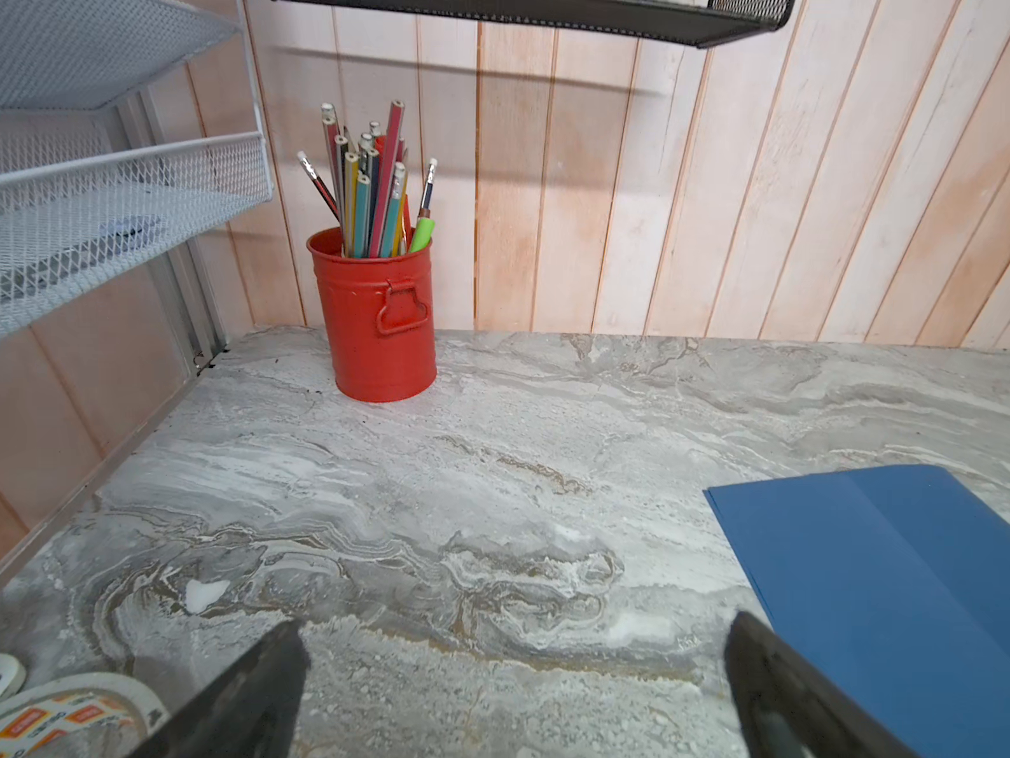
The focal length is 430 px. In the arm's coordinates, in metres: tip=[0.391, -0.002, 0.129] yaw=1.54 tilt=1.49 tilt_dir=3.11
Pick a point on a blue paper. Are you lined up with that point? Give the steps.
Blue paper: pixel (900, 584)
Spot straight below the gripper: below the picture
Offset right in the picture ≈ 0.225 m
Offset up in the picture ≈ 0.097 m
Picture right, in the arm's axes = (cos(yaw), sin(yaw)) = (cos(1.54), sin(1.54)) = (0.031, 1.000)
Picture up, in the arm's axes = (-sin(yaw), cos(yaw)) = (-1.000, 0.031)
Move = offset right × picture right + offset up × picture up = 0.225 × (0.031, 1.000) + 0.097 × (-1.000, 0.031) = (-0.090, 0.228) m
Target = tip + move = (0.391, -0.002) + (-0.090, 0.228) = (0.301, 0.226) m
Distance to move = √((-0.090)² + 0.228²) = 0.245 m
Lined up (within 0.02 m)? 0.245 ≥ 0.02, so no
